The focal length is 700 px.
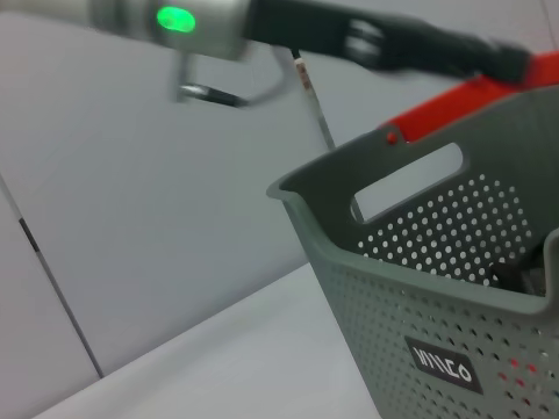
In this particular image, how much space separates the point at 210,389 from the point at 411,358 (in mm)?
339

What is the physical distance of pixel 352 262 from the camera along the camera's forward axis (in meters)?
0.395

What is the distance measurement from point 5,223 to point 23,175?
59 mm

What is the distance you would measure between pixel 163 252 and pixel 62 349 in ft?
0.548

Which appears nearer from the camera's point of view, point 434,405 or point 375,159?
point 434,405

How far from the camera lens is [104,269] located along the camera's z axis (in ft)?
2.817

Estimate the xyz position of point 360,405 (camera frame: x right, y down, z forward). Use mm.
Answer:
(63, 153, 557)

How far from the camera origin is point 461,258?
567 mm

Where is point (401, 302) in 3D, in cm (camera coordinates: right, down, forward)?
(6.3, 4.8, 37.0)

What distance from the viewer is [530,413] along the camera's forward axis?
0.316m

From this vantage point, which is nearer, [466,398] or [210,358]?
[466,398]

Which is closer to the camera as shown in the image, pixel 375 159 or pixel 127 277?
pixel 375 159

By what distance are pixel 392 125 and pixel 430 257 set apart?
107mm

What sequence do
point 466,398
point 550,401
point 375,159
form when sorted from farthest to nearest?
1. point 375,159
2. point 466,398
3. point 550,401

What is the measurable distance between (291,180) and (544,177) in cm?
21.6

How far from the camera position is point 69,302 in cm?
85.0

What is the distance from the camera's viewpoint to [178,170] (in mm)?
873

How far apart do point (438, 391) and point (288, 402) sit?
0.797ft

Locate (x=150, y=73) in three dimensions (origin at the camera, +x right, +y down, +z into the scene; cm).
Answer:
(-15.6, -16.5, 84.6)

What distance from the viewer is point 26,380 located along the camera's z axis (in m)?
0.844

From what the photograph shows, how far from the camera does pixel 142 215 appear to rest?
0.866 m

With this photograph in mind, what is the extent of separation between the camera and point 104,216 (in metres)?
0.850

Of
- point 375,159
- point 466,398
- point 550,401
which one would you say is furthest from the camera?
point 375,159
